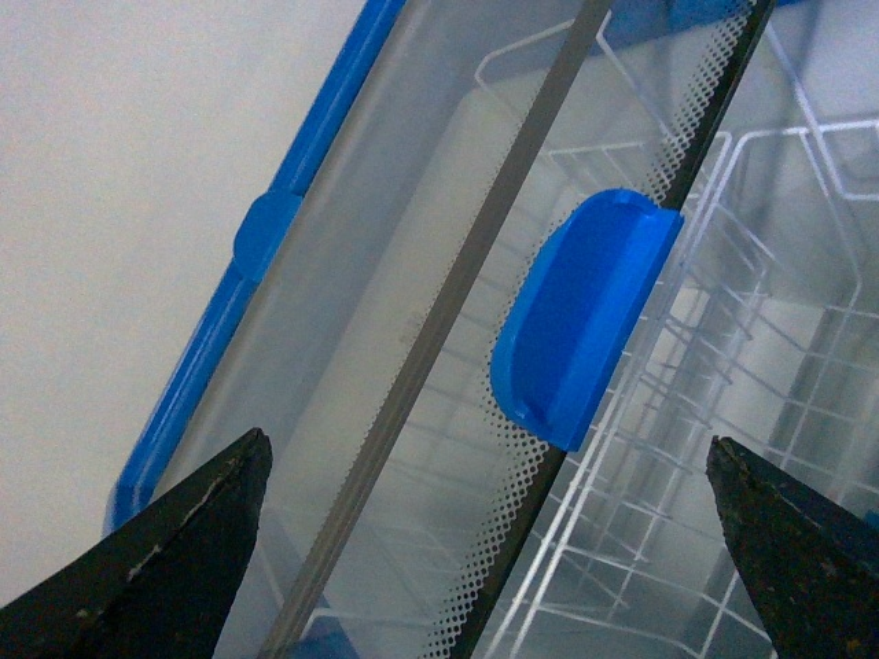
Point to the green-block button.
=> I'd need a view that shows the green-block button, and this one doesn't.
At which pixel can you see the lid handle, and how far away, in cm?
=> (584, 317), 17.0 centimeters
